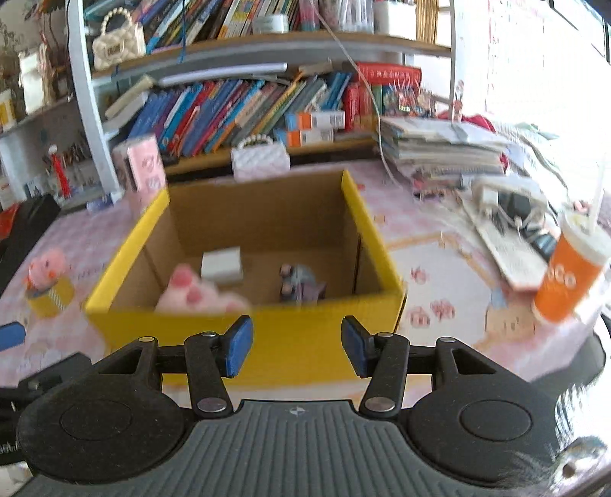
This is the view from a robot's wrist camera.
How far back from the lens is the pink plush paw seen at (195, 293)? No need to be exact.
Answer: ~10 inches.
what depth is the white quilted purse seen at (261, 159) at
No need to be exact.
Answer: ~23 inches.
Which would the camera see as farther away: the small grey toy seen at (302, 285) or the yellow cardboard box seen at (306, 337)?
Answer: The small grey toy.
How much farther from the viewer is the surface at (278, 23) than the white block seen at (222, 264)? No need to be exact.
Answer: ~5 inches.
